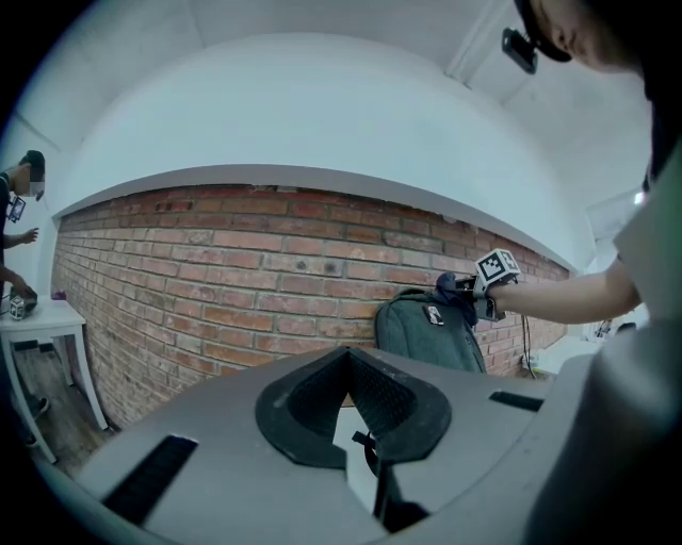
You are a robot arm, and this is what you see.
Prompt: Is the camera closer to pixel x=353, y=218 than to pixel x=253, y=308? True or false?
Response: false

Prompt: Camera-to-pixel x=382, y=288 range in metres? Tell me briefly.
Response: Around 0.481 m.

Prompt: How far away does pixel x=366, y=274 sit from the point where this was shot in metres? Tell me briefly.
Response: Approximately 0.479 m.

Prompt: Camera-to-pixel x=263, y=214 range in metres? Tell me briefly.
Response: Depth: 0.455 m.

Prompt: For this image, determine the depth of pixel x=291, y=294. Give it in metres. Tell me briefly.
Response: Depth: 0.441 m.

Prompt: how far is pixel x=382, y=288 from pixel x=253, y=308 in real life
Give it in metres. Tell me briefly.
Response: Looks like 0.386 m.

